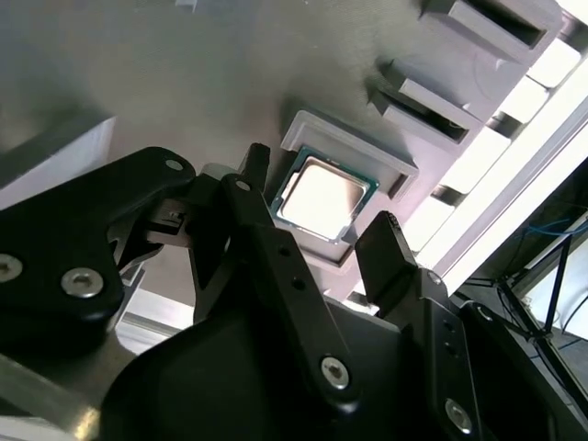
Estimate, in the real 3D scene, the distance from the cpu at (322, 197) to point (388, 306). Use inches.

2.2 inches

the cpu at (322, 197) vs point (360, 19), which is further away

The cpu at (322, 197)

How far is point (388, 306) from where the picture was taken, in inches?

4.8 inches

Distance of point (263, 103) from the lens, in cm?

15.0 centimeters

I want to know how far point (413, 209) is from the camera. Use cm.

17.7 centimeters

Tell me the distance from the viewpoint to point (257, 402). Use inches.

2.4 inches

